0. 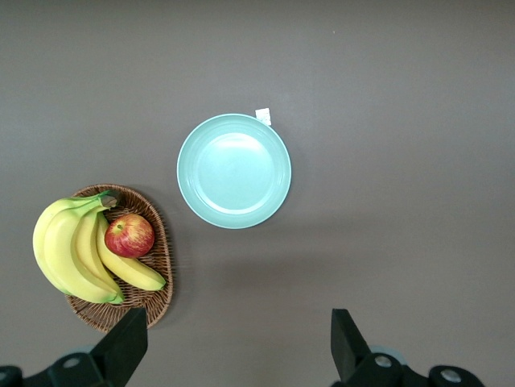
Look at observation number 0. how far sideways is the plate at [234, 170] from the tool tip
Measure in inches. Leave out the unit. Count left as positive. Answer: +1.4
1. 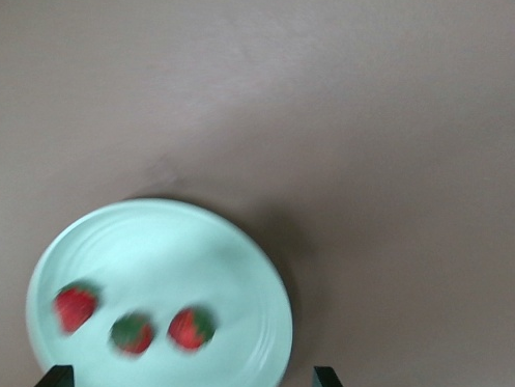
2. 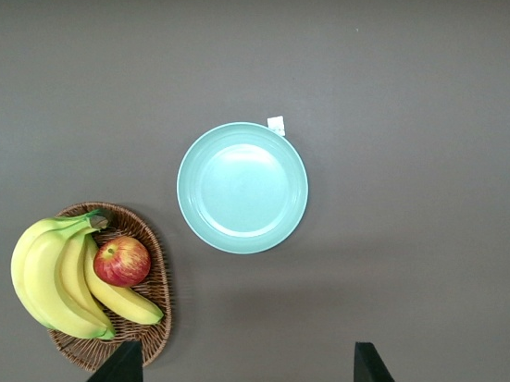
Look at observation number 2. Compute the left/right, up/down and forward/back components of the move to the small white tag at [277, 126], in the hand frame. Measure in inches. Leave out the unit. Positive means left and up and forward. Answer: (-0.7, +6.4, +15.9)
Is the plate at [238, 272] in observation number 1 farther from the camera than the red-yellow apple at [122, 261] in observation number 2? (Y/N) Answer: N
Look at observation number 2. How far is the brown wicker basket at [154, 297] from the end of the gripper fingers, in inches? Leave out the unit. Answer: 17.7
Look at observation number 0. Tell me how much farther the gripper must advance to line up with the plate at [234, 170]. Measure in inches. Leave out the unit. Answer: 15.7
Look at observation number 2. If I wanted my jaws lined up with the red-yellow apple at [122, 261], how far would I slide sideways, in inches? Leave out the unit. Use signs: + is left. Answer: +8.1
